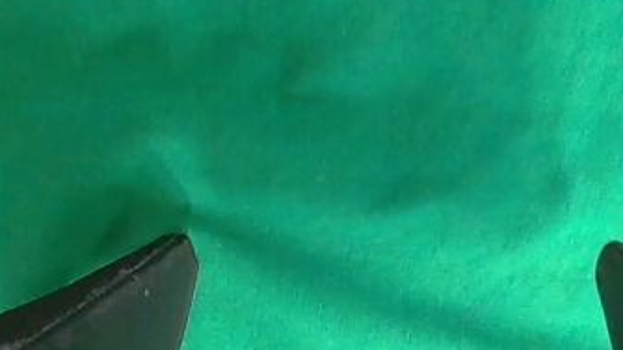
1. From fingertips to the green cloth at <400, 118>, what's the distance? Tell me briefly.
About 1.1 inches from the green cloth at <400, 118>.
